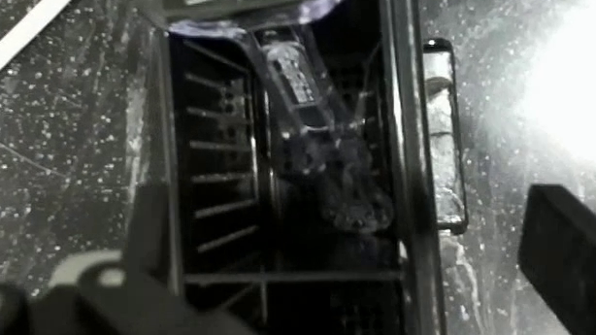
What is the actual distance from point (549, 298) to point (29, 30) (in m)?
0.250

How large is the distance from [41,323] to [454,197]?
0.206 metres

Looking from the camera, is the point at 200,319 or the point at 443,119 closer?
the point at 200,319

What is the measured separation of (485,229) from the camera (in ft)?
0.952

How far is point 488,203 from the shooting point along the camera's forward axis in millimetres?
290

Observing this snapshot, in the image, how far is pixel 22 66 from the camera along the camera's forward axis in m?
0.316

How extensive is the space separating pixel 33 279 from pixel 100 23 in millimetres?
120

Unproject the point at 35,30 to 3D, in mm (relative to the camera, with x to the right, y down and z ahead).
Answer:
(-120, -63, 312)

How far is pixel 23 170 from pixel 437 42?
0.190 metres

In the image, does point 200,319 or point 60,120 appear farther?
point 60,120

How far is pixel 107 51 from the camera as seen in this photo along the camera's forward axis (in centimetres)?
31.0

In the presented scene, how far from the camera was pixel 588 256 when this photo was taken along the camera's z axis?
0.140 m

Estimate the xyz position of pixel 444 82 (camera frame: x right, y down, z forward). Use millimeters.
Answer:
(56, -34, 287)

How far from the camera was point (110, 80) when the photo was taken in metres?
0.310

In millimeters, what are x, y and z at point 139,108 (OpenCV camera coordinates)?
(-70, -26, 308)

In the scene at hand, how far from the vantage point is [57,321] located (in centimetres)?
11.1

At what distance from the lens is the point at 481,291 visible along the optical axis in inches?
11.45

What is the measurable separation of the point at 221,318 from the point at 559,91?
0.221 m

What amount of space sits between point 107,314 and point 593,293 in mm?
89

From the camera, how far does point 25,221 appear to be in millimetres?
317
